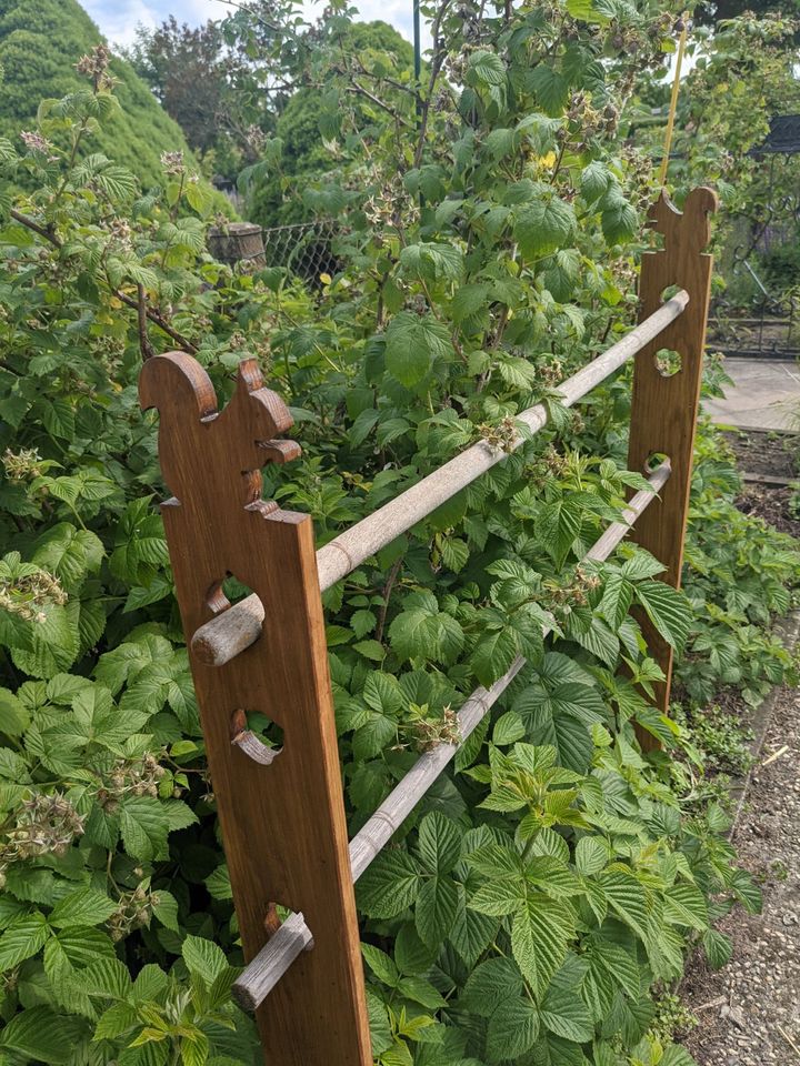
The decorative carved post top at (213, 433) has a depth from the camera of 80cm.
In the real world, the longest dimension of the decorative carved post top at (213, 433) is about 15cm.
